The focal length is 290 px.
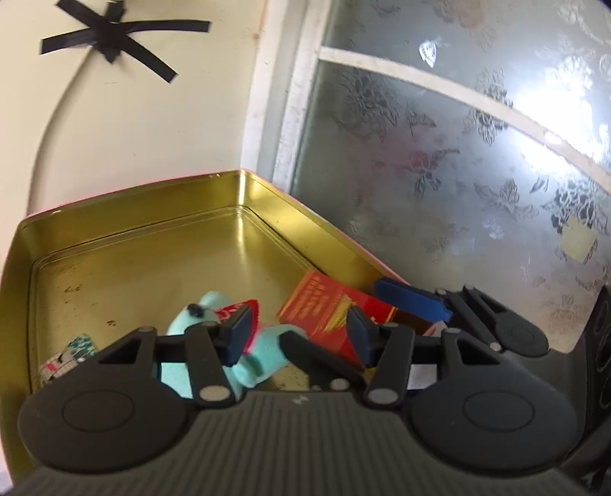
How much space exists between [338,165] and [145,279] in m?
0.32

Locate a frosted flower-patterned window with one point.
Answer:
[458,172]

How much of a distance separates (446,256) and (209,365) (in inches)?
15.34

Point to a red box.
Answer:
(325, 309)

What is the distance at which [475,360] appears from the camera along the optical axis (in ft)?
0.24

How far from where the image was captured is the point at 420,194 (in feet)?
1.22

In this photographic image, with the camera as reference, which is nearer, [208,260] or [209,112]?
[208,260]

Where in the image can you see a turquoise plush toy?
(198, 317)

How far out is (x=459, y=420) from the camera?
1.81 inches

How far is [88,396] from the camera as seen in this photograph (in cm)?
4.8

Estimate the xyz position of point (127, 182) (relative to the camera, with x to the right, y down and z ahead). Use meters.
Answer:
(-0.239, -0.088, 0.343)

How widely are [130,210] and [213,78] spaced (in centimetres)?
23.2

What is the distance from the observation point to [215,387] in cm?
6.3

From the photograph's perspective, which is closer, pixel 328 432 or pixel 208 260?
pixel 328 432

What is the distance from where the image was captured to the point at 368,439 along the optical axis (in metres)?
0.05

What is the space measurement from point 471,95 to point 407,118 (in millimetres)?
98

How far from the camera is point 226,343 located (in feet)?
0.33

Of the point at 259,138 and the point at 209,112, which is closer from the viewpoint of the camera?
the point at 209,112

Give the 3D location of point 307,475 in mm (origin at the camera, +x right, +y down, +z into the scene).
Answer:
(2, 40, 37)

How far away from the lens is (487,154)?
0.29 metres

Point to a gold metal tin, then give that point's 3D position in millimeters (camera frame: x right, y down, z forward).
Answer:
[125,214], at (-210, -39, 301)
